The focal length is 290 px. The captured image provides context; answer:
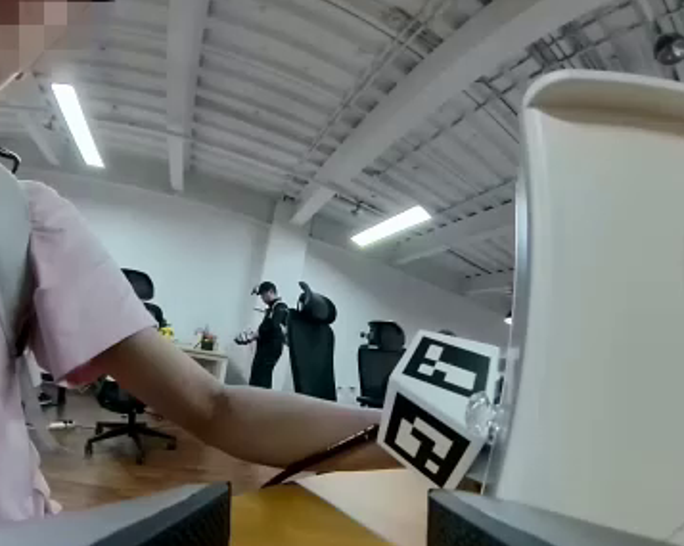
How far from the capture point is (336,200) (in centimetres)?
370.6

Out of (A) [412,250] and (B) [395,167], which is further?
(A) [412,250]

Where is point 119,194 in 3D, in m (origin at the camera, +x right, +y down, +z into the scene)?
(-2.707, -1.120, 3.155)

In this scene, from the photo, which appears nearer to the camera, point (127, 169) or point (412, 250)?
point (127, 169)

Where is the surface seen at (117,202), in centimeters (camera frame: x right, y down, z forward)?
(-272.4, -102.2, 313.9)

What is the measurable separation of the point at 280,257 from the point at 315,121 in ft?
5.64

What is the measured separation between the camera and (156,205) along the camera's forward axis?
3321 mm

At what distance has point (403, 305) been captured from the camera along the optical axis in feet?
14.42

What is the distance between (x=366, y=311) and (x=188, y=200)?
2.82 m

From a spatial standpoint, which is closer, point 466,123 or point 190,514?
point 190,514

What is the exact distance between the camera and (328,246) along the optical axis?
4144 mm

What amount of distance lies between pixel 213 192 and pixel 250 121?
132.7cm

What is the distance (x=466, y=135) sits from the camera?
2.40m

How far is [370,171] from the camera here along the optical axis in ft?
10.28

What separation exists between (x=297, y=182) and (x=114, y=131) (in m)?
2.18

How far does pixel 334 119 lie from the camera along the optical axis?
2.47 m

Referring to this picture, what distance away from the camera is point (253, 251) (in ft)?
12.16
